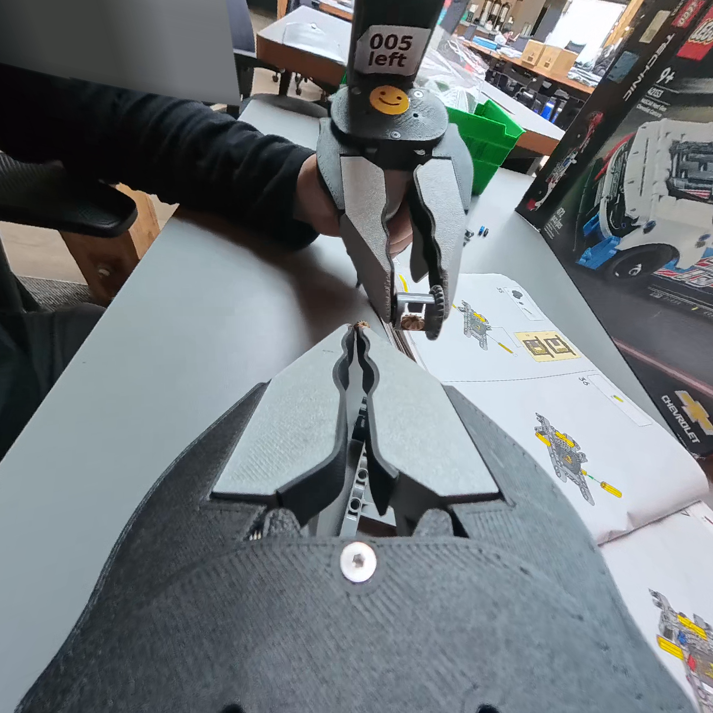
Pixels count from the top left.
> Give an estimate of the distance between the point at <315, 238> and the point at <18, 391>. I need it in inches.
That's roughly 11.5 in.
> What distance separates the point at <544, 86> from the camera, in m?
About 2.456 m from the camera.
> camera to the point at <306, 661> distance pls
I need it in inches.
Its depth is about 1.6 in.
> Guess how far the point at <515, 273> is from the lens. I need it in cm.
Close to 38.6 cm.
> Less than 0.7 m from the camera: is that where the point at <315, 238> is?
Yes.
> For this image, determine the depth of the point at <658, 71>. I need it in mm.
It's 341 mm away.
